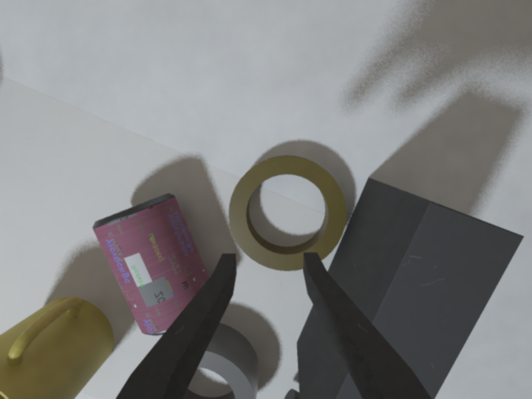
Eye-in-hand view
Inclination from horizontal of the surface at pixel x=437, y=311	0 deg
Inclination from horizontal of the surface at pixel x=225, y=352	90 deg
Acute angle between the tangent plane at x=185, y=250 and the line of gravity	21 deg
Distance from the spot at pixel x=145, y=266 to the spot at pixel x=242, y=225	9.0cm
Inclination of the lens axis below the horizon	80 deg
